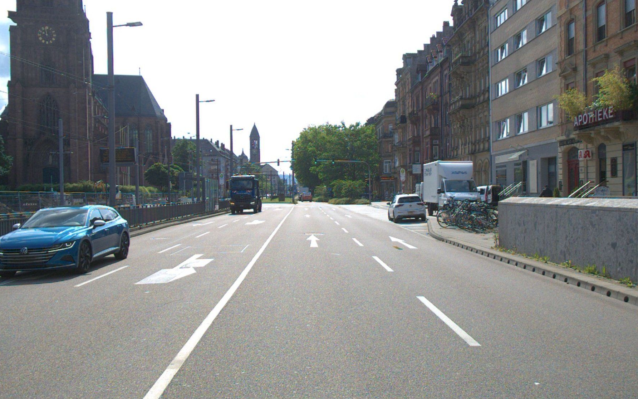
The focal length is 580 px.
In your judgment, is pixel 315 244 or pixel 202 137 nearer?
pixel 315 244

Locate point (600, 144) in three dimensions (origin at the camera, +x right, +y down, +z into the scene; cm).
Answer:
(1561, -294, 3211)

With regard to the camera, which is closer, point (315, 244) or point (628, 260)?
point (628, 260)

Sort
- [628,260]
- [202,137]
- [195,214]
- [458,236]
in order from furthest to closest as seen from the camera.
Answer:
[202,137]
[195,214]
[458,236]
[628,260]

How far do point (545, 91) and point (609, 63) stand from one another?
815cm

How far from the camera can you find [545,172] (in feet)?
135

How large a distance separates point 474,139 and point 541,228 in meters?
43.7

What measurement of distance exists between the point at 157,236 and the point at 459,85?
42096 mm

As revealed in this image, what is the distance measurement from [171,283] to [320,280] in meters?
2.82

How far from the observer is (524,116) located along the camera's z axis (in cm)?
4312

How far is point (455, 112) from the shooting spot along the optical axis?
57.3 metres

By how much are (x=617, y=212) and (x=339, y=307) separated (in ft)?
17.7

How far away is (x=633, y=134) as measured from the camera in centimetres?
2899

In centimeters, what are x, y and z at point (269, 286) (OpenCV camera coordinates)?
(-86, 145, 1013)

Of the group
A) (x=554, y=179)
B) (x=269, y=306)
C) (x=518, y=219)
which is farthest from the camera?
(x=554, y=179)

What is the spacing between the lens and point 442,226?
1023 inches

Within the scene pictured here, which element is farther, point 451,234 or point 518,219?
point 451,234

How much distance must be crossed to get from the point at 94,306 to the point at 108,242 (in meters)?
5.62

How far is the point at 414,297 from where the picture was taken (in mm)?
9120

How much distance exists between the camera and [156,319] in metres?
7.57

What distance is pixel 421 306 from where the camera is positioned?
327 inches

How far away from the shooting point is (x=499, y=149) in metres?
48.7

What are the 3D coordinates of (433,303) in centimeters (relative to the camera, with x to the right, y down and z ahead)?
(171, 149, 867)
